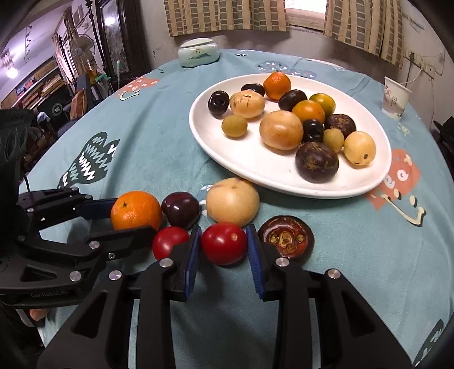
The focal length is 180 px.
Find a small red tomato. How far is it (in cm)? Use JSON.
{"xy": [223, 241], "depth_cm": 10.3}
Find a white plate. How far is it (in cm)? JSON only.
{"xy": [246, 155], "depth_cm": 17.3}
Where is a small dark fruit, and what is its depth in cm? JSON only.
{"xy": [317, 162], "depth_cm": 13.1}
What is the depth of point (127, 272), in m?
0.115
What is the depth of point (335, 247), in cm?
11.0
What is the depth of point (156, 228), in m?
0.121
